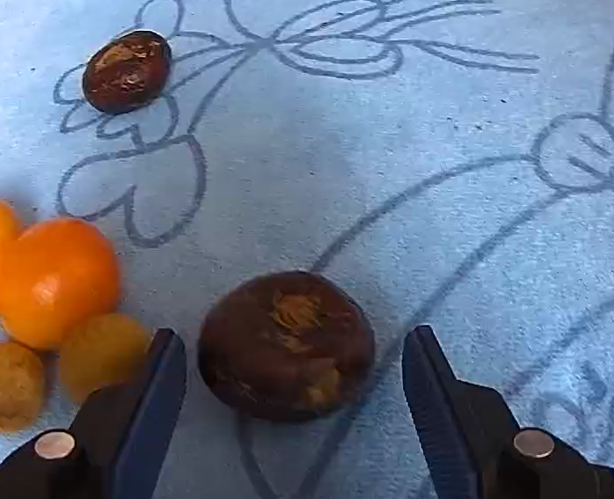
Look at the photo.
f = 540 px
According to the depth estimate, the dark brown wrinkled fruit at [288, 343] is 11.4 cm from the camera.
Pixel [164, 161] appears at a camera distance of 19.1 cm.
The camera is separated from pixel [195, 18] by 24.5 cm.
